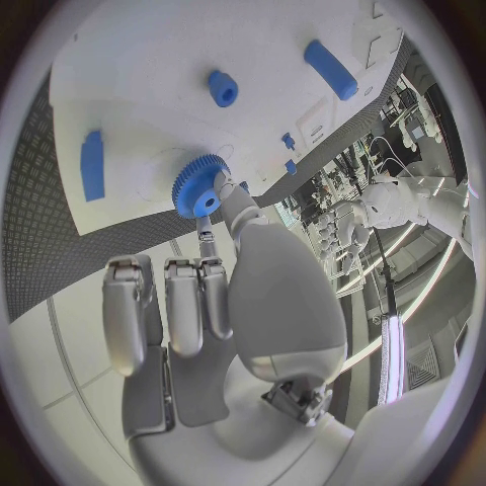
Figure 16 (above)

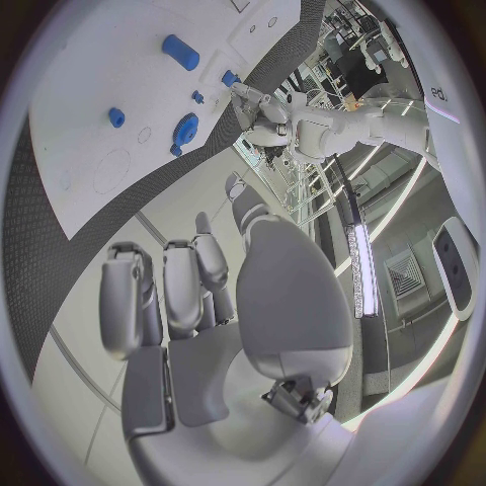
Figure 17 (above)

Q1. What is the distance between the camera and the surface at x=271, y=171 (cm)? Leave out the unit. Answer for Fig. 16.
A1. 27.2

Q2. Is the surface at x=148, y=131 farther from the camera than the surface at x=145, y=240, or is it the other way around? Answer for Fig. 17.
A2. surface at x=145, y=240

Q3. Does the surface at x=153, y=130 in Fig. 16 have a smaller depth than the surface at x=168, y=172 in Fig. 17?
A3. Yes.

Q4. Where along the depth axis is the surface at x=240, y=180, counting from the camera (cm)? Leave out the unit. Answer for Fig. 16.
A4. 22.6

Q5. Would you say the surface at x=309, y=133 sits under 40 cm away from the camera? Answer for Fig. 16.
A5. Yes.

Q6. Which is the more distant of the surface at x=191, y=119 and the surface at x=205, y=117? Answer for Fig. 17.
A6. surface at x=205, y=117

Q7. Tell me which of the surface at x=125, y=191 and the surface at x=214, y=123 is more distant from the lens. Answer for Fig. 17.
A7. surface at x=214, y=123

